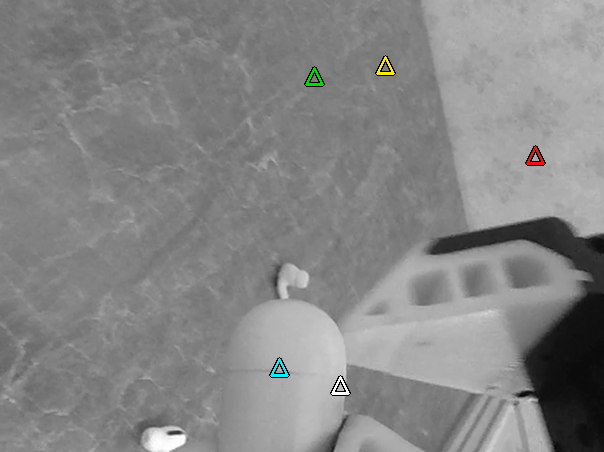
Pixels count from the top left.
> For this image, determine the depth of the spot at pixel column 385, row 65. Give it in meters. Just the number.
0.549
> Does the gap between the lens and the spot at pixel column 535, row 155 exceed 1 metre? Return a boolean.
false
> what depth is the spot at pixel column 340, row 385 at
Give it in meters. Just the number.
0.089
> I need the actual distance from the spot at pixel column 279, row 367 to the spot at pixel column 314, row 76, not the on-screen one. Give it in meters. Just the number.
0.391
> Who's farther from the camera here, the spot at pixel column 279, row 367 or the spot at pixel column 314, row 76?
spot at pixel column 314, row 76
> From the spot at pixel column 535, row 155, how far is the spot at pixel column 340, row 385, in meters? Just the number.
0.650
